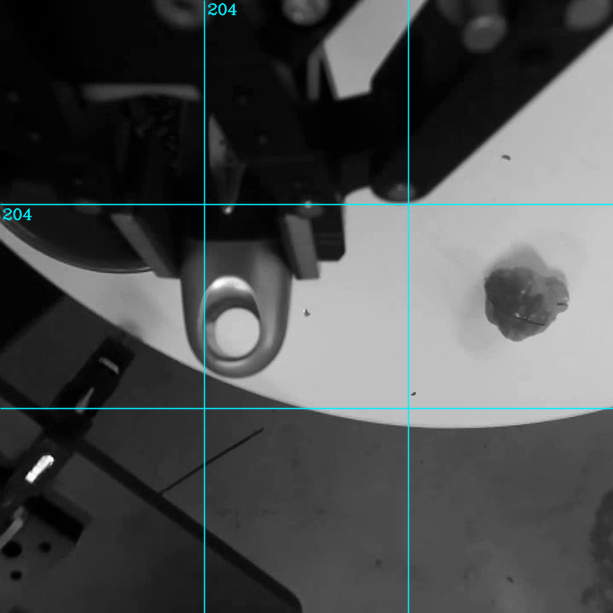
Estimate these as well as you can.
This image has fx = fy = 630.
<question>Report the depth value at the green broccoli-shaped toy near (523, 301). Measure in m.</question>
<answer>~0.417 m</answer>
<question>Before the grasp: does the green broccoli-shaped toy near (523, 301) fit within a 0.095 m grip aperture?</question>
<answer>yes</answer>
